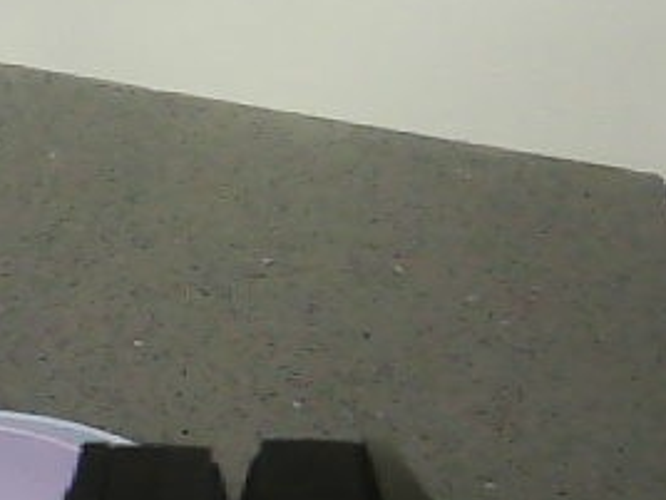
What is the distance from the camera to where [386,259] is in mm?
561

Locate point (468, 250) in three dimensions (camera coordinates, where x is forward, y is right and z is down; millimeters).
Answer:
(576, 62, 0)

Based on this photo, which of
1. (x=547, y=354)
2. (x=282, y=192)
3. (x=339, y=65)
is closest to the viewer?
(x=547, y=354)

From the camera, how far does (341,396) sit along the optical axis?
48.1 centimetres

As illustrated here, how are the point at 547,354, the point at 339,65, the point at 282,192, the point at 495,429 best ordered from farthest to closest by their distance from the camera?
the point at 339,65
the point at 282,192
the point at 547,354
the point at 495,429

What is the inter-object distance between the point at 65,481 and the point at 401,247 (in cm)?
25.3

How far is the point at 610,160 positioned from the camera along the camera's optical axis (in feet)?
2.15

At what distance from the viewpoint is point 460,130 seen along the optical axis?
25.98 inches

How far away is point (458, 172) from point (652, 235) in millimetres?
98

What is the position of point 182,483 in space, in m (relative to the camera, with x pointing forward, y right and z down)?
(0.106, -0.013, 0.020)

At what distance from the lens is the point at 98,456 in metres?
0.11

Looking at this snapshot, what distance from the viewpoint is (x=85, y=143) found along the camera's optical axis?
0.62 meters

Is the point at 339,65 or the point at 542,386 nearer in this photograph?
the point at 542,386

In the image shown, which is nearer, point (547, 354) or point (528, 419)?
point (528, 419)

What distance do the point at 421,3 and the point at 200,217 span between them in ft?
0.53

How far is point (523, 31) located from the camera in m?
0.62

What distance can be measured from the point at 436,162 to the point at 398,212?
2.23 inches

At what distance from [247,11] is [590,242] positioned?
0.21m

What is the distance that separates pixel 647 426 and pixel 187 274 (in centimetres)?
19.6

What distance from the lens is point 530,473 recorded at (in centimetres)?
45.9

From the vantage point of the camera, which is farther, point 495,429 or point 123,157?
point 123,157

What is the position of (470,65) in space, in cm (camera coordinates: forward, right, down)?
(63.9, 7.0, -9.5)

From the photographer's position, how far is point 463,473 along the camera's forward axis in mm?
455
